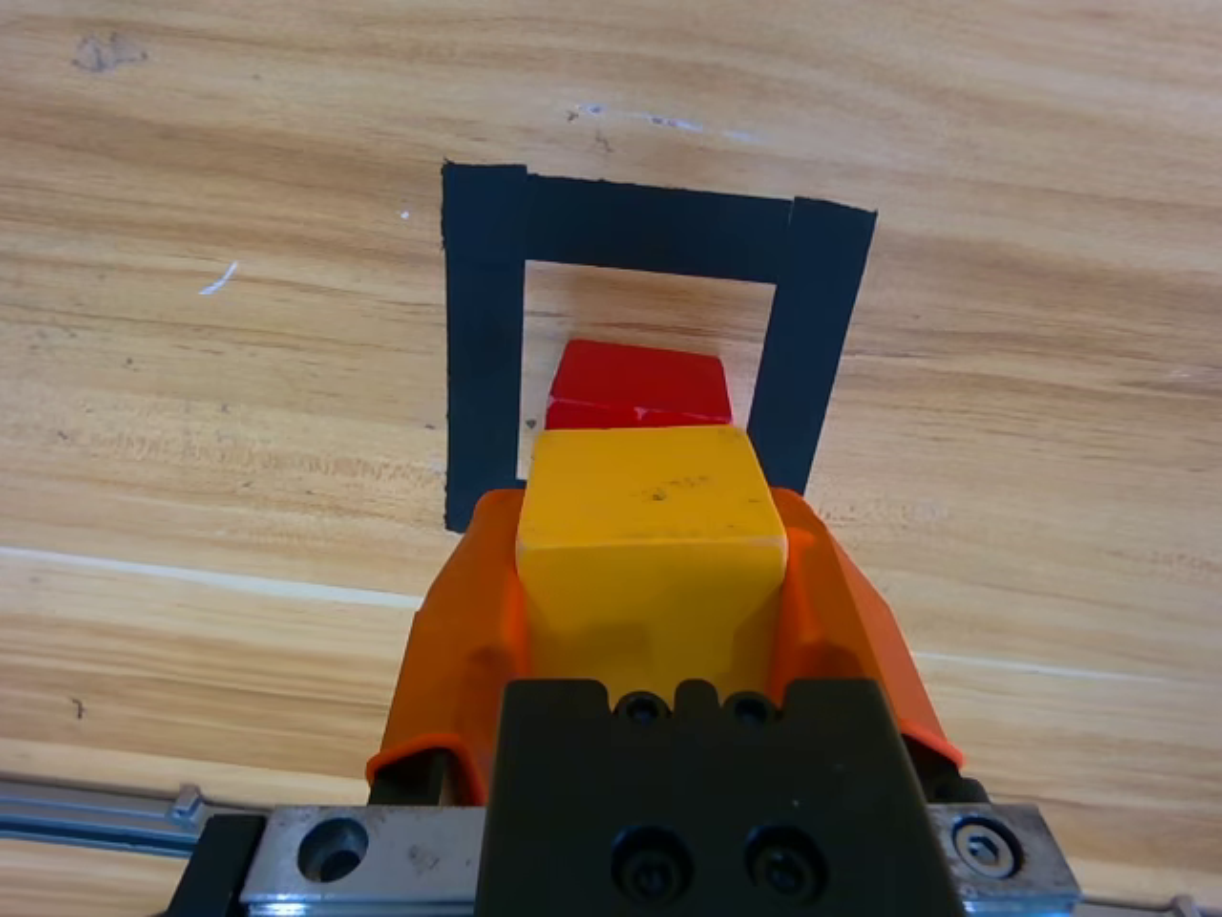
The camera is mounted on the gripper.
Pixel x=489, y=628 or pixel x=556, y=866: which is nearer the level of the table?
pixel x=489, y=628
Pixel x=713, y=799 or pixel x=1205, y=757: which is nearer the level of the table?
pixel x=1205, y=757
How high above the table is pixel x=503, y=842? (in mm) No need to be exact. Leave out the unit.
145
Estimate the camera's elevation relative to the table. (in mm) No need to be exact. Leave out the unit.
186
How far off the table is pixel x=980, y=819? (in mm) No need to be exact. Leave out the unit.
132
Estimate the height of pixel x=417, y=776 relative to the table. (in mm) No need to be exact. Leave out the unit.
127
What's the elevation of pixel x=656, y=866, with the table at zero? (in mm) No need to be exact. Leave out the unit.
144
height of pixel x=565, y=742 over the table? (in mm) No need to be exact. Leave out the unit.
133
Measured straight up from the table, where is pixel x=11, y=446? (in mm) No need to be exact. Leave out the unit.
0
